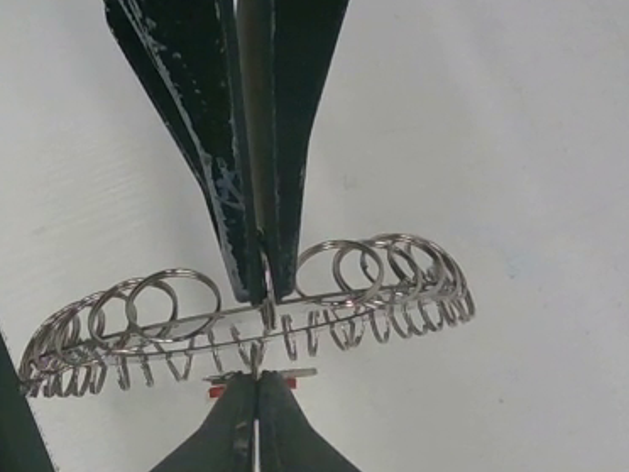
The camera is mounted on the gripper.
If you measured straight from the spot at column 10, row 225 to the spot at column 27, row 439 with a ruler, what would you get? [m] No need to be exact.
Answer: 0.13 m
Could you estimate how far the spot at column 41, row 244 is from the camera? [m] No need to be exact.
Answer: 0.38 m
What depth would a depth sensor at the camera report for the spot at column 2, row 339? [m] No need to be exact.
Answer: 0.36 m
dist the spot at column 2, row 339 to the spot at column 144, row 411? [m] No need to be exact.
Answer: 0.09 m
